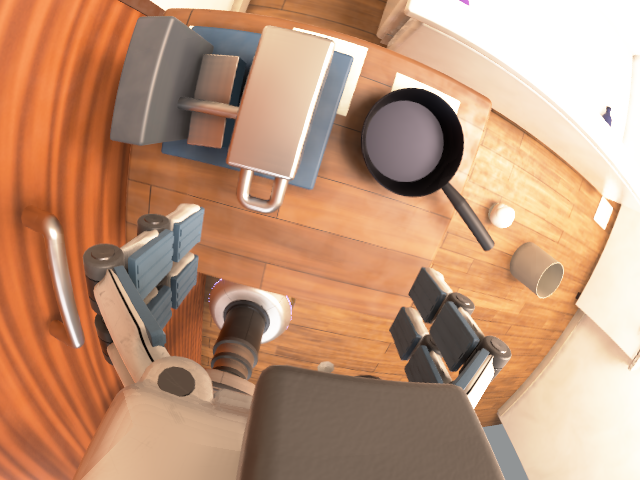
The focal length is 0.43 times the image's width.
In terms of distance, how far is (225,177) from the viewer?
0.391m

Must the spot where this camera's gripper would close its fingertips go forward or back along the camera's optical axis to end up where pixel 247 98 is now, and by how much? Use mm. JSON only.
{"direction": "forward", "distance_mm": 69}

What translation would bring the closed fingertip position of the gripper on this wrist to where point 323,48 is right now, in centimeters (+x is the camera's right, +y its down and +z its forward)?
(1.1, -18.8, 5.3)

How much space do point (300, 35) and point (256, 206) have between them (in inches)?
7.26

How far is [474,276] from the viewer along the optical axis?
58.59 inches

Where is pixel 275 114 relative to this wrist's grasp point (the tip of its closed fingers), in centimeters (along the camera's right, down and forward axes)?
(-3.2, -13.1, 7.6)

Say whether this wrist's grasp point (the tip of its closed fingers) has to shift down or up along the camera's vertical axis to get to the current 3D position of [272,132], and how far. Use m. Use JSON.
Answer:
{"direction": "up", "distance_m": 0.116}

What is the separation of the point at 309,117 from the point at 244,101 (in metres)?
0.061

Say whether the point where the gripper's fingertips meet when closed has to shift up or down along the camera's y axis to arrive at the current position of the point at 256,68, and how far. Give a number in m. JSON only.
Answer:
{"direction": "up", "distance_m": 0.172}

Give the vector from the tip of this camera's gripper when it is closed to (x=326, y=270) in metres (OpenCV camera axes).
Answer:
(0.018, 0.031, 0.306)

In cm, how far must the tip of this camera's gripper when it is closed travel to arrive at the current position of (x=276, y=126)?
14.8

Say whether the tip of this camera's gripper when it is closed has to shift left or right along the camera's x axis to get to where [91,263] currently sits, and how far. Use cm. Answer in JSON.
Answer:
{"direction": "left", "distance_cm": 6.1}

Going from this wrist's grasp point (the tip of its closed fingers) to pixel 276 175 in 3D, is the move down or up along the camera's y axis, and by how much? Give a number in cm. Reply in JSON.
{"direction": "up", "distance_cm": 7.9}

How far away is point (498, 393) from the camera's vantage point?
2049 millimetres

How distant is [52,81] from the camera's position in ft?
0.642

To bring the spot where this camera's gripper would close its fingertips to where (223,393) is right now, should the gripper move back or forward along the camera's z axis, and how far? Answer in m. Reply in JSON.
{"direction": "back", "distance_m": 0.099}

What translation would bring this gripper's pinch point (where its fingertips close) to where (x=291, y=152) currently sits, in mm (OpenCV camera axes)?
(-18, -98, 90)

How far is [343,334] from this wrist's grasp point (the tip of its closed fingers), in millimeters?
1580

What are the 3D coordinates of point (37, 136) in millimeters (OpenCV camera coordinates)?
(-376, -138, 208)

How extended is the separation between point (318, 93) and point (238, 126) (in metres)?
0.077
